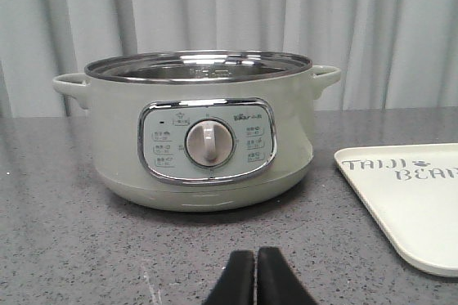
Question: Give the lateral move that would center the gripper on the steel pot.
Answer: 39 mm to the left

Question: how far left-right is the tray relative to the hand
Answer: 199 mm to the right

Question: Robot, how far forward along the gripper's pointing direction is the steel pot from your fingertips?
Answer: 224 mm

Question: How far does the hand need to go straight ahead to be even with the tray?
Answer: 265 mm

